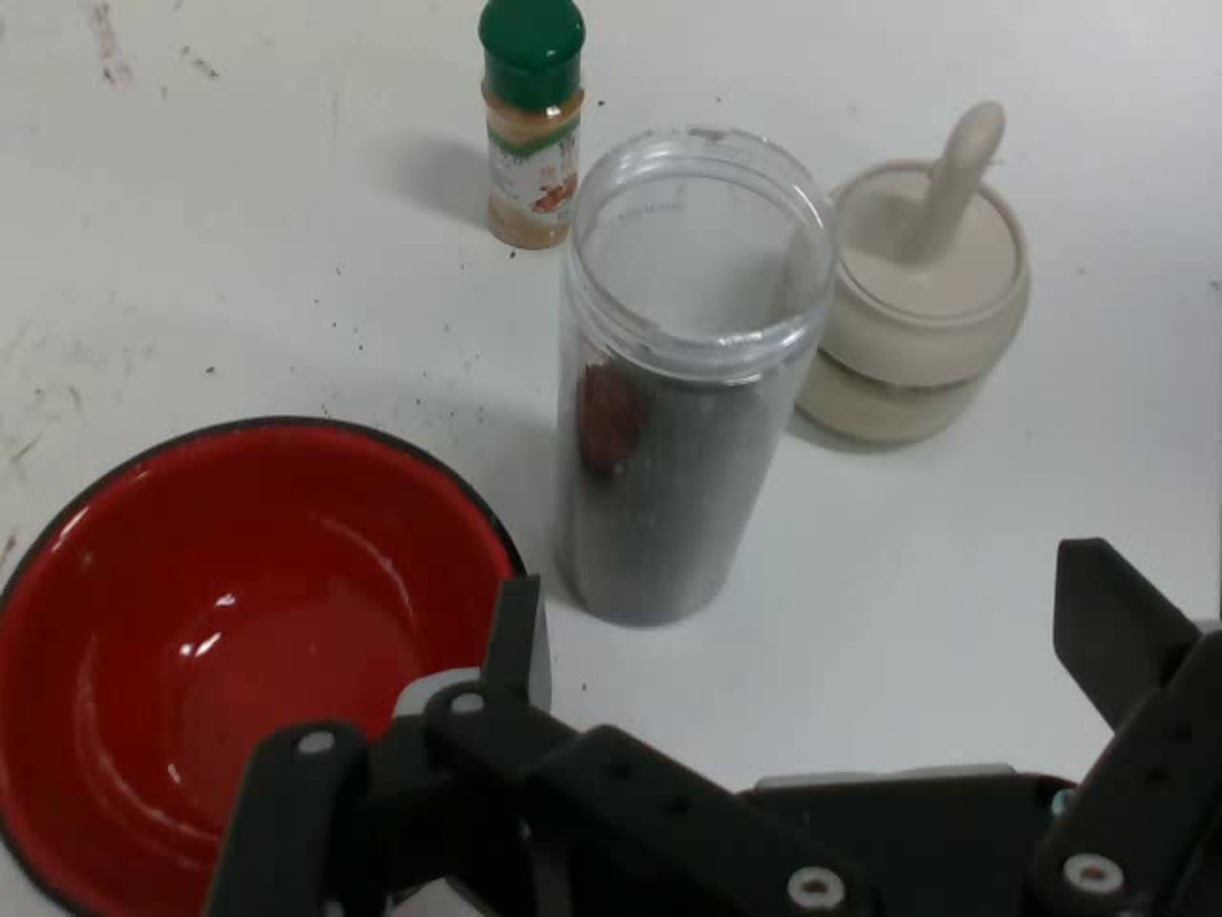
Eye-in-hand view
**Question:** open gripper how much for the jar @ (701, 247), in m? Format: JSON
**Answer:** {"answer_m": 0.059}

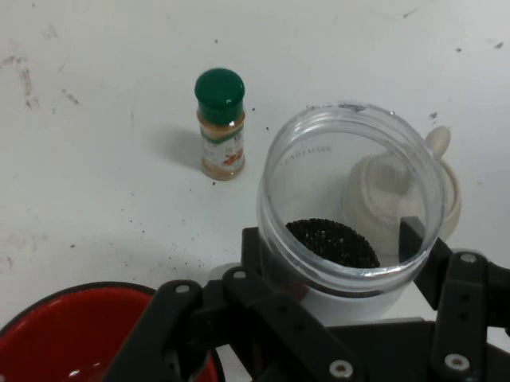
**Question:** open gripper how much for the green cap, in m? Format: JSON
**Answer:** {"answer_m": 0.033}

